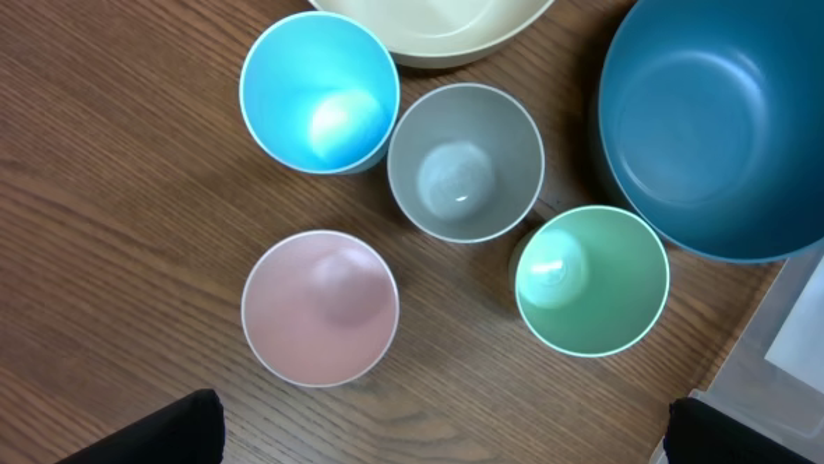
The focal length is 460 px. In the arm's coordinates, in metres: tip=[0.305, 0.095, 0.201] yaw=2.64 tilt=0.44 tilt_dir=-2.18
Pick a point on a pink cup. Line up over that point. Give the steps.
Pink cup: pixel (321, 305)
Going straight down, the gripper lands at: (431, 296)
Error right in the image ≈ -0.071 m
Error up in the image ≈ -0.005 m
Image right, in the arm's axes = (cos(yaw), sin(yaw)) = (cos(2.64), sin(2.64)) = (-0.877, 0.481)
Image up, in the arm's axes = (-sin(yaw), cos(yaw)) = (-0.481, -0.877)
Move = error right * image right + error up * image up = -0.071 * (-0.877, 0.481) + (-0.005) * (-0.481, -0.877) = (0.065, -0.030) m
New position = tip + move = (0.305, 0.095) + (0.065, -0.030) = (0.370, 0.065) m
Distance to move = sqrt(0.065^2 + (-0.030)^2) = 0.072 m
Lined up to begin with (within 0.02 m)? 0.072 >= 0.02, so no
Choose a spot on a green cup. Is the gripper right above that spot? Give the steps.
Green cup: pixel (588, 266)
Going straight down, the gripper lands at: (431, 296)
Error right in the image ≈ 0.105 m
Error up in the image ≈ 0.022 m
Image right, in the arm's axes = (cos(yaw), sin(yaw)) = (cos(2.64), sin(2.64)) = (-0.877, 0.481)
Image up, in the arm's axes = (-sin(yaw), cos(yaw)) = (-0.481, -0.877)
Move = error right * image right + error up * image up = 0.105 * (-0.877, 0.481) + 0.022 * (-0.481, -0.877) = (-0.103, 0.031) m
New position = tip + move = (0.305, 0.095) + (-0.103, 0.031) = (0.202, 0.126) m
Distance to move = sqrt((-0.103)^2 + 0.031^2) = 0.108 m
Lined up (within 0.02 m)? 0.108 >= 0.02, so no
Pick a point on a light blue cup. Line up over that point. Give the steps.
Light blue cup: pixel (317, 84)
Going straight down, the gripper lands at: (431, 296)
Error right in the image ≈ -0.072 m
Error up in the image ≈ 0.133 m
Image right, in the arm's axes = (cos(yaw), sin(yaw)) = (cos(2.64), sin(2.64)) = (-0.877, 0.481)
Image up, in the arm's axes = (-sin(yaw), cos(yaw)) = (-0.481, -0.877)
Move = error right * image right + error up * image up = -0.072 * (-0.877, 0.481) + 0.133 * (-0.481, -0.877) = (-0.001, -0.151) m
New position = tip + move = (0.305, 0.095) + (-0.001, -0.151) = (0.304, -0.056) m
Distance to move = sqrt((-0.001)^2 + (-0.151)^2) = 0.151 m
Lined up to begin with (within 0.02 m)? 0.151 >= 0.02, so no
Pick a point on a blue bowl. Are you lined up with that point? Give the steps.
Blue bowl: pixel (746, 88)
Going straight down, the gripper lands at: (431, 296)
Error right in the image ≈ 0.213 m
Error up in the image ≈ 0.144 m
Image right, in the arm's axes = (cos(yaw), sin(yaw)) = (cos(2.64), sin(2.64)) = (-0.877, 0.481)
Image up, in the arm's axes = (-sin(yaw), cos(yaw)) = (-0.481, -0.877)
Move = error right * image right + error up * image up = 0.213 * (-0.877, 0.481) + 0.144 * (-0.481, -0.877) = (-0.256, -0.024) m
New position = tip + move = (0.305, 0.095) + (-0.256, -0.024) = (0.049, 0.071) m
Distance to move = sqrt((-0.256)^2 + (-0.024)^2) = 0.257 m
Lined up (within 0.02 m)? 0.257 >= 0.02, so no
